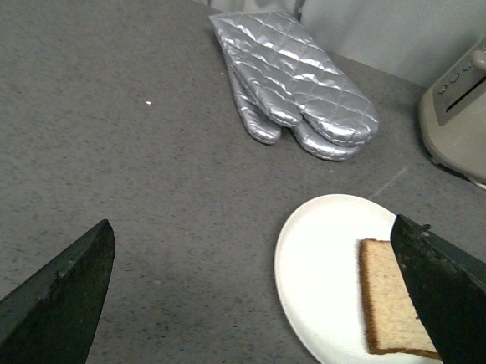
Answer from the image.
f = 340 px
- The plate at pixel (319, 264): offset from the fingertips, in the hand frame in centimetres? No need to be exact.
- 9 cm right, 19 cm down, 16 cm forward
